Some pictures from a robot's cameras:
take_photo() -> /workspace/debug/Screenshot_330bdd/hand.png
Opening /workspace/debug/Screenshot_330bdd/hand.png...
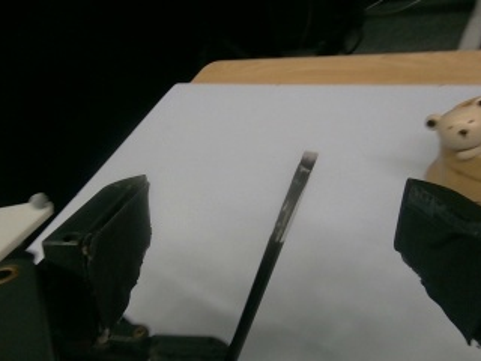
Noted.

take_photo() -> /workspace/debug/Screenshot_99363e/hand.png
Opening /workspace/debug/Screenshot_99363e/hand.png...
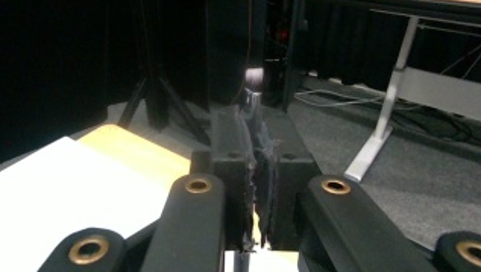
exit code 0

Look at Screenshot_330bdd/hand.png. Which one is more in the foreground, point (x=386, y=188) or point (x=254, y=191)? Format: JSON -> {"value": "point (x=386, y=188)"}
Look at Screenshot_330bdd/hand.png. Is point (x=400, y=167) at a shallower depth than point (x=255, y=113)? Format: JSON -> {"value": true}
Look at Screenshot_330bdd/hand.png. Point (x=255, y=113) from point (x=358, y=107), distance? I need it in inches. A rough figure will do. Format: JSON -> {"value_in": 5}
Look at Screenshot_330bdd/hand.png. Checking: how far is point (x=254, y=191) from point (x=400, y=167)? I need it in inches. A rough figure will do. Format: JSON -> {"value_in": 6}
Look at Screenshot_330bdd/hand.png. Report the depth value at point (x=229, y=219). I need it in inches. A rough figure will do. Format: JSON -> {"value_in": 13}
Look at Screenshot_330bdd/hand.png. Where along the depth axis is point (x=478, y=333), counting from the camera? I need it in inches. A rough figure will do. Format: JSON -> {"value_in": 3}
